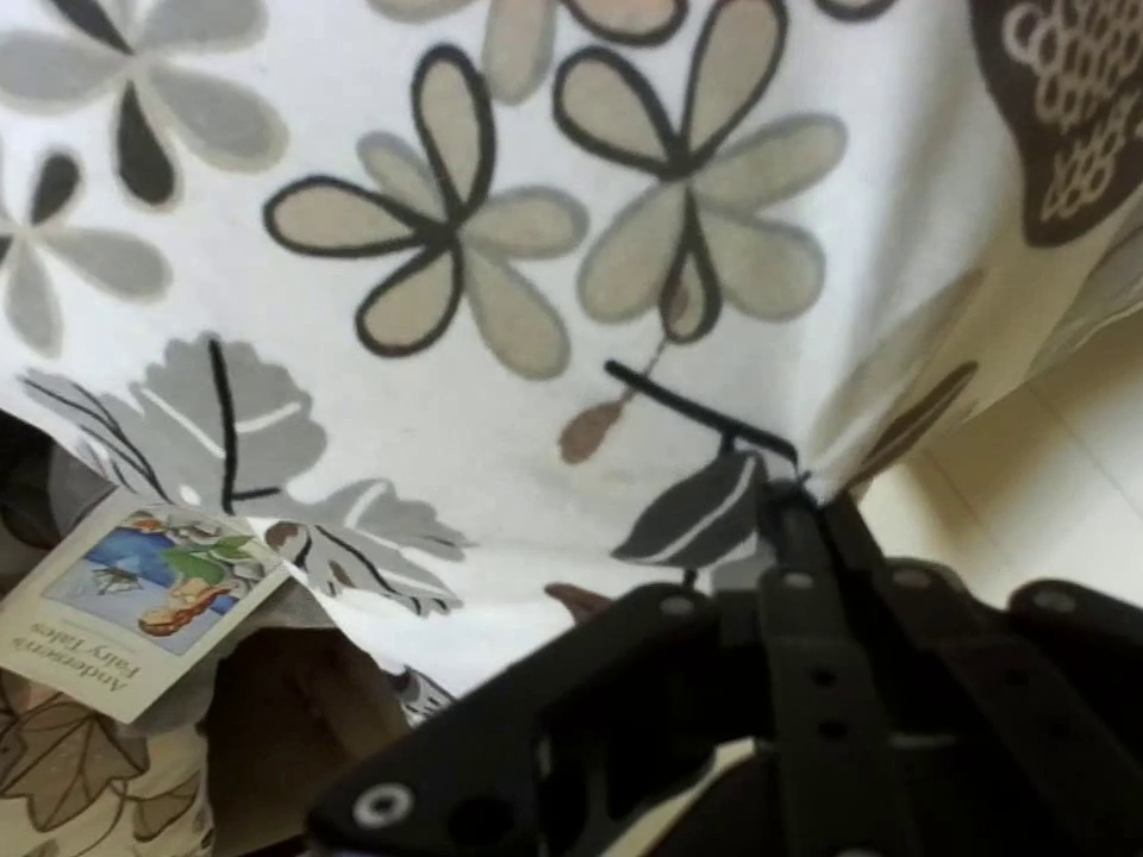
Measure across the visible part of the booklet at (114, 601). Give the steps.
Physical size ≈ 14.1 cm
Edges: (58, 545), (191, 678)
Apparent size = √((191 - 58)² + (678 - 545)²) = 188 px
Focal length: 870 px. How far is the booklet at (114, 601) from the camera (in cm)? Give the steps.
Distance = focal length · physical size / apparent size = 870 · 14.1 / 188 = 65.2 cm
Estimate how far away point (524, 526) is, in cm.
18.0
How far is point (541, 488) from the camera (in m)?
0.17
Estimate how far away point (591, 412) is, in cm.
15.8
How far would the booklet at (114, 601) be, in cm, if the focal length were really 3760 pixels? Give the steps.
Distance = focal length · physical size / apparent size = 3760 · 14.1 / 188 = 282.0 cm
